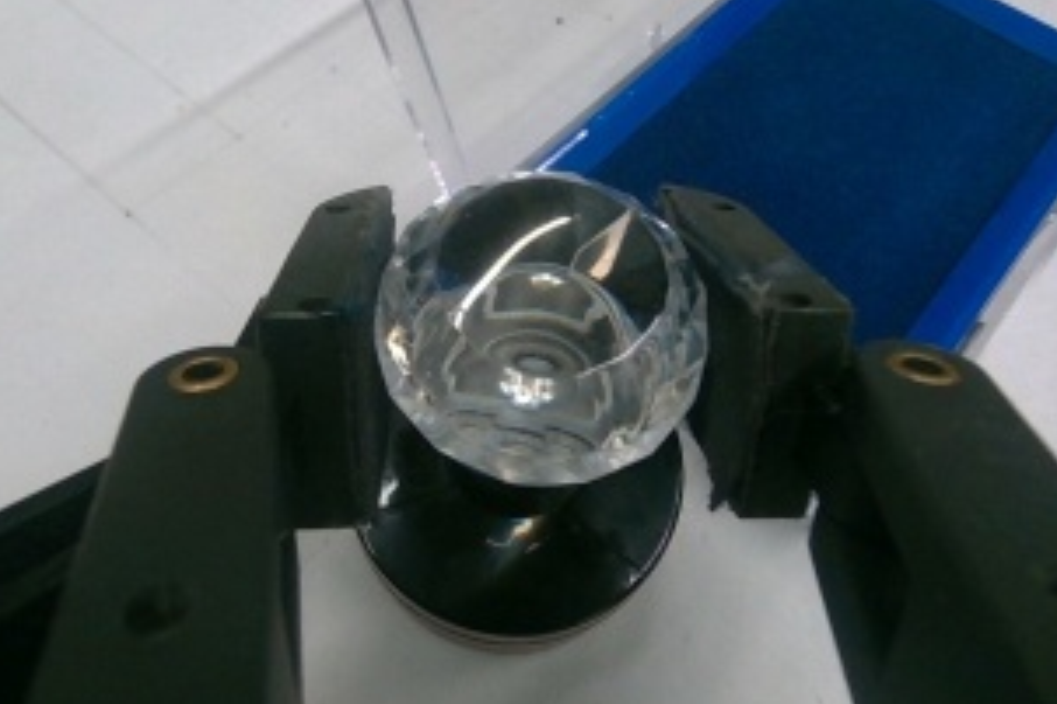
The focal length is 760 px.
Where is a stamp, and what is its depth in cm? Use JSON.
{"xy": [540, 323], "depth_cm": 9.0}
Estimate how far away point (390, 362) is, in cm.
8.8
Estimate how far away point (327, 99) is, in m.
0.182
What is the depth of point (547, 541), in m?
0.107
